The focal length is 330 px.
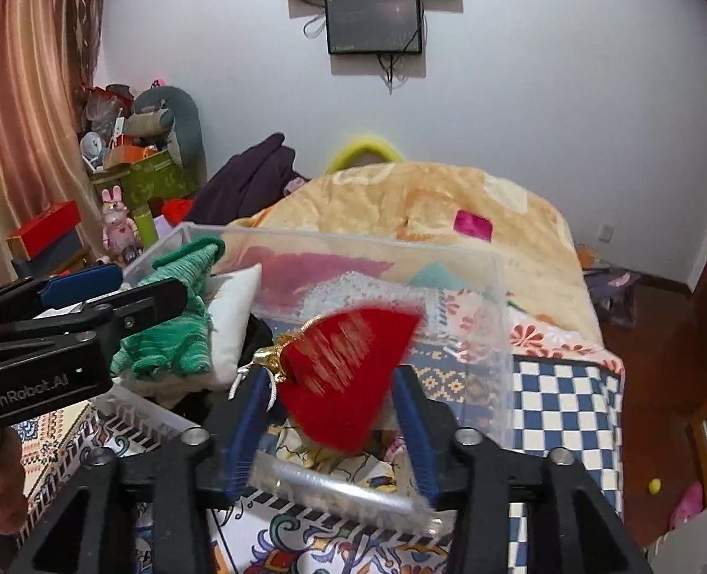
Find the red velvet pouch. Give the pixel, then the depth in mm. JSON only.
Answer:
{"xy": [343, 373], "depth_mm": 148}

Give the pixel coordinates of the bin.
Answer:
(492, 326)

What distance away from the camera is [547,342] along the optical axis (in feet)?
0.870

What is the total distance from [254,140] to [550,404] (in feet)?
5.465

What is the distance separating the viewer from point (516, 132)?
3.929ft

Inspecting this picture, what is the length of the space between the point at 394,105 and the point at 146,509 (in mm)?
1498

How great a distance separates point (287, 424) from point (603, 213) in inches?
69.17

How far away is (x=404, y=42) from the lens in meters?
1.032

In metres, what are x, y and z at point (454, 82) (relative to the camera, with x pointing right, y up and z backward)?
(0.440, 0.860, -1.145)

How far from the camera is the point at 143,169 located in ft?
4.036

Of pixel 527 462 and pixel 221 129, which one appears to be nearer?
pixel 527 462

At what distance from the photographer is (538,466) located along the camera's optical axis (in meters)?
0.068

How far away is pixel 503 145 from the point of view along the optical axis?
4.105ft

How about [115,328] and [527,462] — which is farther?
[115,328]

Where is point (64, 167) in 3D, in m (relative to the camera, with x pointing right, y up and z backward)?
(-1.455, 0.637, -1.105)

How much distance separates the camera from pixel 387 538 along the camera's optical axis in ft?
0.427

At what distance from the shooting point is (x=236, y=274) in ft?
0.724

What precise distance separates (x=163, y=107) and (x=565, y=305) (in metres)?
1.834

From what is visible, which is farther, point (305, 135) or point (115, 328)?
point (305, 135)
